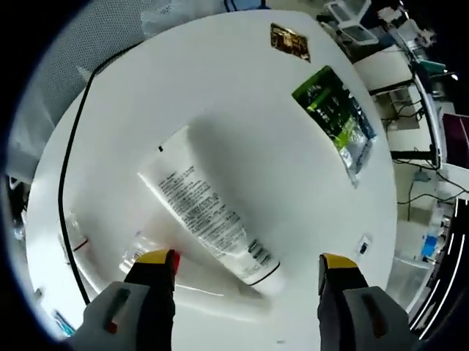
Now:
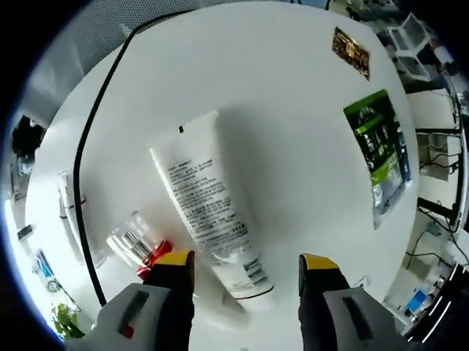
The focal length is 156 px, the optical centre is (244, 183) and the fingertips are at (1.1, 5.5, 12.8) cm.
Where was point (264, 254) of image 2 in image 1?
[262, 234]
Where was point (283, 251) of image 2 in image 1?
[277, 228]
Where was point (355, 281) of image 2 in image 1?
[356, 241]
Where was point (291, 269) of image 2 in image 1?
[293, 243]
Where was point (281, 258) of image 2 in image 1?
[278, 235]
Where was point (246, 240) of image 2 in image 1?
[241, 225]
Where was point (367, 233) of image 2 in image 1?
[349, 193]
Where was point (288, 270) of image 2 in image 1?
[291, 244]
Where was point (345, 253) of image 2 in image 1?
[335, 215]
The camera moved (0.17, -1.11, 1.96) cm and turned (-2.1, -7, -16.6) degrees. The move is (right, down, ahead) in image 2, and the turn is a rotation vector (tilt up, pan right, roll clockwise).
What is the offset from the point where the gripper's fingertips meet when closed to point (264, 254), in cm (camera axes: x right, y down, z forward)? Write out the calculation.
In image 1: (262, 234)
Lens distortion: too large to triangulate
Estimated depth ≈ 13.5 cm
Right of the camera ≈ 2.0 cm
Down from the camera ≈ 6.8 cm
From the fingertips = (right, down, depth) - fingertips = (2.0, 6.8, 13.5) - (1.1, 5.5, 12.8) = (0.9, 1.3, 0.7) cm
Between the fingers? maybe
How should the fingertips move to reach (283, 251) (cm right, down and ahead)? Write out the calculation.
In image 1: (277, 228)
Lens distortion: too large to triangulate
Estimated depth ≈ 13.6 cm
Right of the camera ≈ 3.8 cm
Down from the camera ≈ 6.5 cm
From the fingertips = (right, down, depth) - fingertips = (3.8, 6.5, 13.6) - (1.1, 5.5, 12.8) = (2.7, 1.0, 0.8) cm
Between the fingers? maybe
